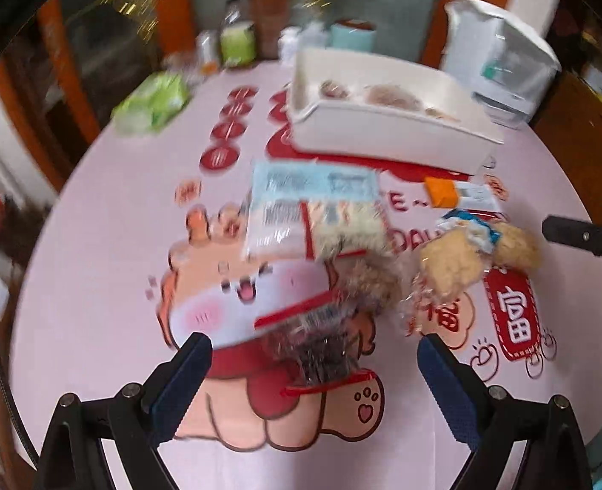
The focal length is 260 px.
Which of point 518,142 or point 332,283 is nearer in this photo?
point 332,283

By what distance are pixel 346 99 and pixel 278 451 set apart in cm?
49.5

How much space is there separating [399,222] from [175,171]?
29.5 cm

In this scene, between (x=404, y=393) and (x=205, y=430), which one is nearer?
(x=205, y=430)

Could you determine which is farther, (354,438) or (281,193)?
(281,193)

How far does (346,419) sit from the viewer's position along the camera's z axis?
179 millimetres

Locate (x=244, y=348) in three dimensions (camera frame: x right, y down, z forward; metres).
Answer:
(-0.049, 0.088, 0.209)

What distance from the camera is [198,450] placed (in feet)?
0.517

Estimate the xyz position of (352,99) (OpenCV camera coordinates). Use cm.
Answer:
(9.2, -27.5, 43.2)

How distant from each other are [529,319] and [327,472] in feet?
0.960

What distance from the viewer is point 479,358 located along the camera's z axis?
0.667 ft

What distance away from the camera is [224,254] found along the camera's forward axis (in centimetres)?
25.5

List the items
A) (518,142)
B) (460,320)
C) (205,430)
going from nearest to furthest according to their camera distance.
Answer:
1. (205,430)
2. (460,320)
3. (518,142)

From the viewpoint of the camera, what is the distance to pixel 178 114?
0.400 meters

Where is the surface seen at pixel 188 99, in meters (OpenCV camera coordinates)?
(-0.228, -0.297, 0.434)

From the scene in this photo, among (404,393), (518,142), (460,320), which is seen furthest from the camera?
(518,142)

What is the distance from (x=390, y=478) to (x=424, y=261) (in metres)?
0.208

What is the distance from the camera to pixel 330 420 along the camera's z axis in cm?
17.8

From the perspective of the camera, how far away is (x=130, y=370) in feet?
0.617

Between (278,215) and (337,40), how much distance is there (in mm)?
466

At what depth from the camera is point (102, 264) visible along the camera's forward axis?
24.3 cm

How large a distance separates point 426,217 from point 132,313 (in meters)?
0.345

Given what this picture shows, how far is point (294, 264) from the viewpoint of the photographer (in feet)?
0.828
